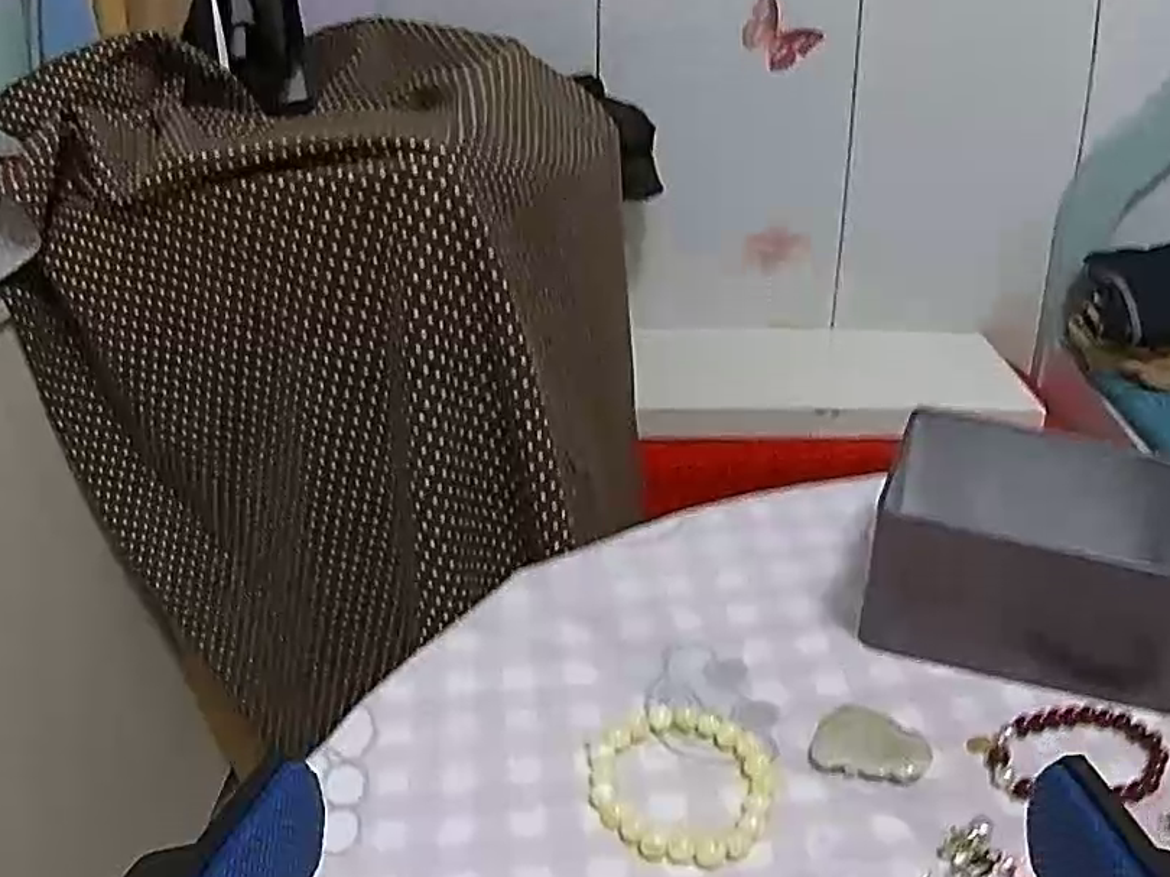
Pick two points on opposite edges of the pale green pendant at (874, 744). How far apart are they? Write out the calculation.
Real size ~ 4.4 cm
Edges: (813, 735), (932, 754)
Size in pixels = sqrt((932 - 813)**2 + (754 - 735)**2) = 121 px
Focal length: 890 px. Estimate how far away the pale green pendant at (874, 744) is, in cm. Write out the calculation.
Depth = focal length * real size / size in pixels = 890 * 4.4 / 121 = 32.4 cm
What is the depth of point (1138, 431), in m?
1.135
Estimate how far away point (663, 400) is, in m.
1.226
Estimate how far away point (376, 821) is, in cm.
28.2
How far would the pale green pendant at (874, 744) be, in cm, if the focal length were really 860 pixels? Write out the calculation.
Depth = focal length * real size / size in pixels = 860 * 4.4 / 121 = 31.3 cm
